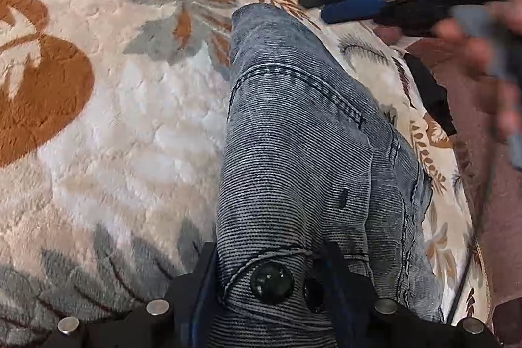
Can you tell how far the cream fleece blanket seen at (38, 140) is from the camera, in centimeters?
Somewhere near 9.7 cm.
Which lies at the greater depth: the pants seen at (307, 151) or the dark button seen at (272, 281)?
The pants.
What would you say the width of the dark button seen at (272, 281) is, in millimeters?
I'd put it at 15 mm.
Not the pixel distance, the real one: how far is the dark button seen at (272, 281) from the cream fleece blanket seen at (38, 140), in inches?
I get 4.3 in.
